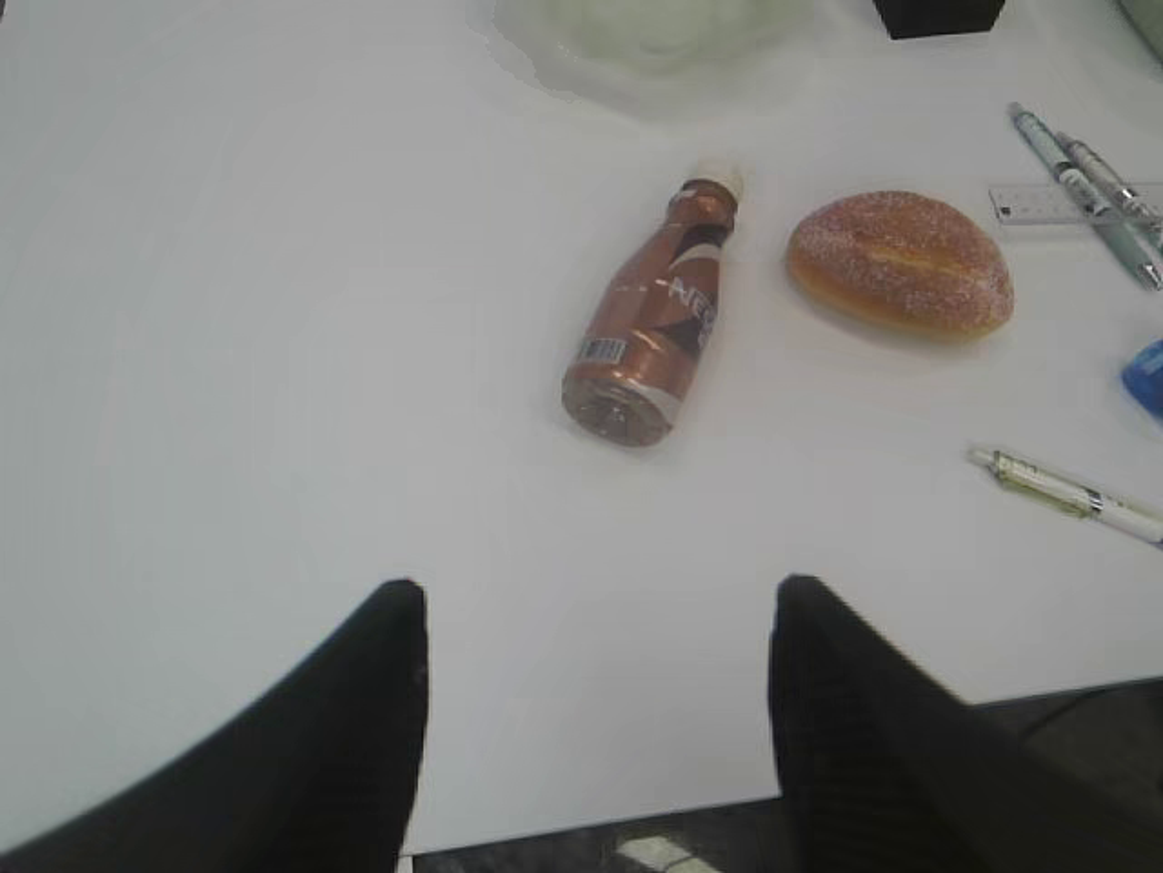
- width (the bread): 68 mm
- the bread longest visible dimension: 114 mm
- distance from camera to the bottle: 417 mm
